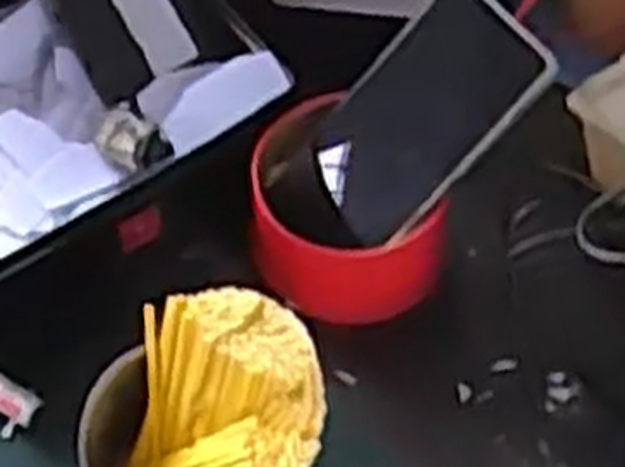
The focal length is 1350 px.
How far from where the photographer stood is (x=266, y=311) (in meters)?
0.58

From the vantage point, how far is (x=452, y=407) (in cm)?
67.3

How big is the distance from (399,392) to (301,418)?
0.13m

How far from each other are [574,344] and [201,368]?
0.680 feet

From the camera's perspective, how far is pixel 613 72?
721mm

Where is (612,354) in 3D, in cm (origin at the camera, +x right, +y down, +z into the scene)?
(14.8, 6.0, 68.1)

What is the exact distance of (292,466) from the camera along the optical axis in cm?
55.1

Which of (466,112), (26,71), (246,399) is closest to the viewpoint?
(246,399)

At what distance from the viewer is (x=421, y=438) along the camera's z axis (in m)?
0.67

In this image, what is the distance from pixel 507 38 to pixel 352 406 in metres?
0.20

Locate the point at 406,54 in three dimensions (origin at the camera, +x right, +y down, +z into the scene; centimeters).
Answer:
(4.7, -9.0, 68.0)

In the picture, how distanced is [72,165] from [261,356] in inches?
7.36

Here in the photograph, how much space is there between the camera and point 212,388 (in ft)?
1.90

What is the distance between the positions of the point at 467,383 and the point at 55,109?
0.26 meters

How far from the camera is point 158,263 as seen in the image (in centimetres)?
70.8

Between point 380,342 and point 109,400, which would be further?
point 380,342

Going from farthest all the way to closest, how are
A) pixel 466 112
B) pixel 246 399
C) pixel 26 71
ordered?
1. pixel 26 71
2. pixel 466 112
3. pixel 246 399

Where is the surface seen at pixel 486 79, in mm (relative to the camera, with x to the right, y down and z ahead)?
(84, -74, 654)

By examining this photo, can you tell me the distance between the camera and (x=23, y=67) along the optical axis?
72.7 centimetres

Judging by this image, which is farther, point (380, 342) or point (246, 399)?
point (380, 342)

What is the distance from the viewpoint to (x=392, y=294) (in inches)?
27.25

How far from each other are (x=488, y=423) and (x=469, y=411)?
11mm
